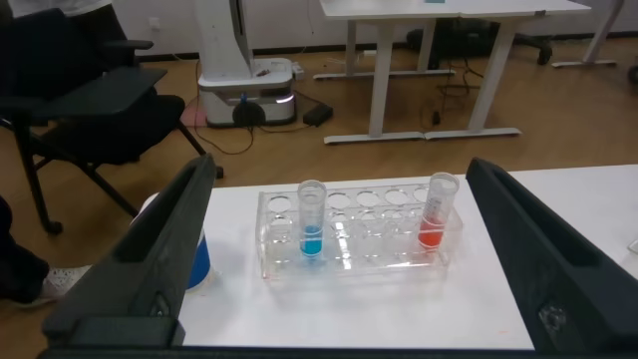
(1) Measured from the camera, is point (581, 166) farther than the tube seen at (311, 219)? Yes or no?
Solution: Yes.
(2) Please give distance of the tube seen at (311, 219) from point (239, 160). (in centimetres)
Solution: 149.0 cm.
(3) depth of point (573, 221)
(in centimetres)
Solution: 46.0 cm.
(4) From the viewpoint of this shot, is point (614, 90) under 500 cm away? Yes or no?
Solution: Yes.
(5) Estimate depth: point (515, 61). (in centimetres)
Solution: 284.1 cm.
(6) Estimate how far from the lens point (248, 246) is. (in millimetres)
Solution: 437 mm.
